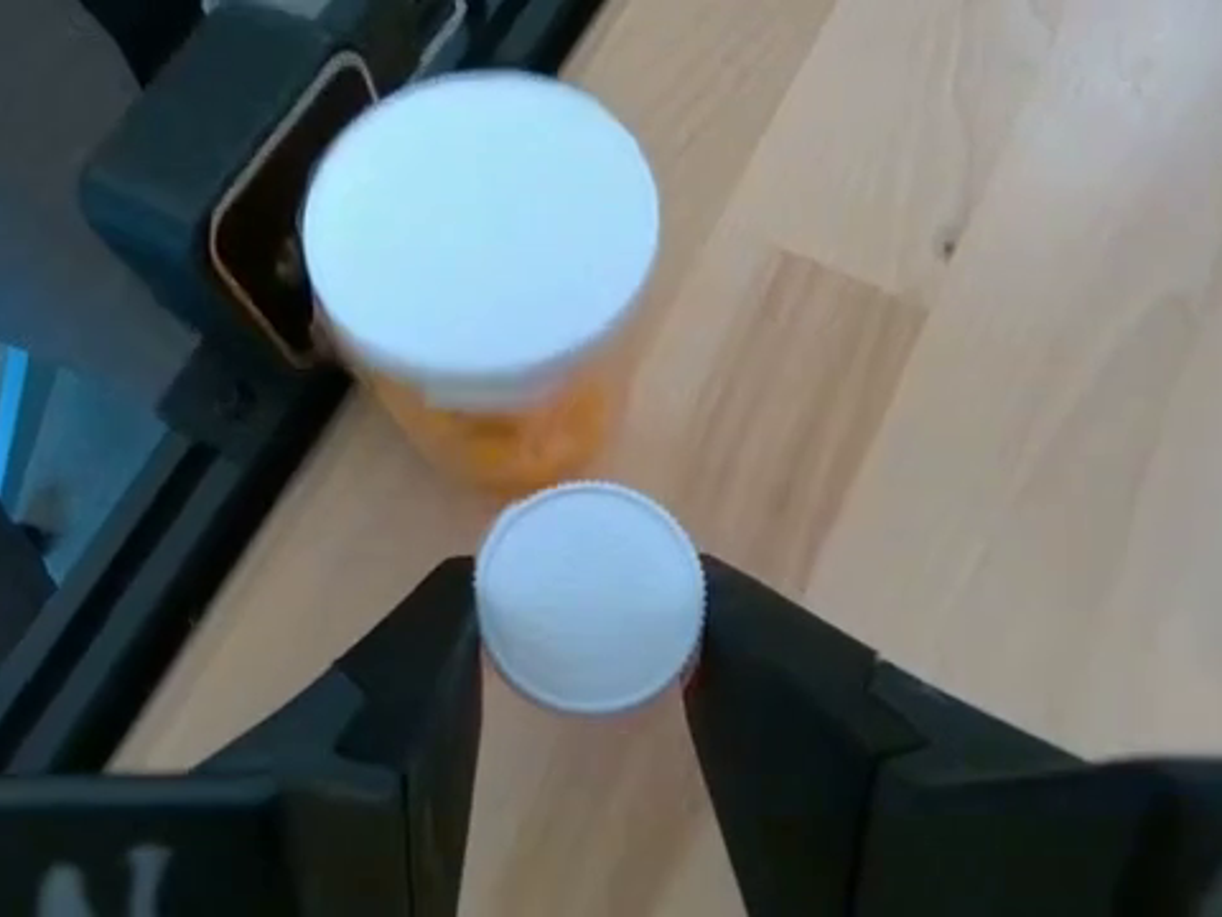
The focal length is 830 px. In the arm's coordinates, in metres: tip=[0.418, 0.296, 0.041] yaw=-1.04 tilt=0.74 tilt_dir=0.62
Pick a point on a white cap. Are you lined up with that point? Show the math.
White cap: at (591, 592)
Where the gripper would land, going straight down: (594, 590)
Error right in the image: about 0.000 m
Error up in the image: about -0.004 m
Image right, in the arm's axes = (cos(yaw), sin(yaw)) = (cos(-1.04), sin(-1.04)) = (0.506, -0.862)
Image up, in the arm's axes = (-sin(yaw), cos(yaw)) = (0.862, 0.506)
Move = error right * image right + error up * image up = 0.000 * (0.506, -0.862) + (-0.004) * (0.862, 0.506) = (-0.003, -0.002) m
Goal = tip + move = (0.418, 0.296) + (-0.003, -0.002) = (0.415, 0.294) m
Distance to move = sqrt((-0.003)^2 + (-0.002)^2) = 0.004 m
Lined up (within 0.02 m)? 0.004 < 0.02, so yes
